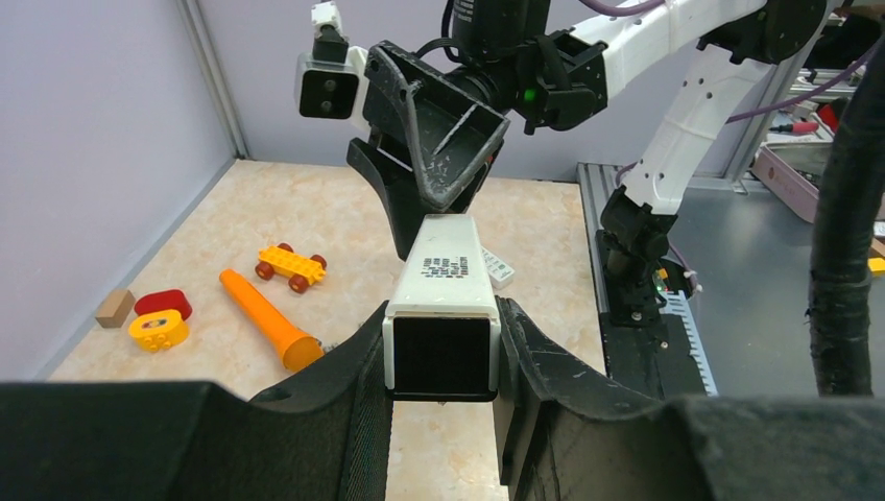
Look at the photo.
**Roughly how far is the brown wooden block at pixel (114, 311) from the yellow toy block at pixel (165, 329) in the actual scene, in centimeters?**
9.4 centimetres

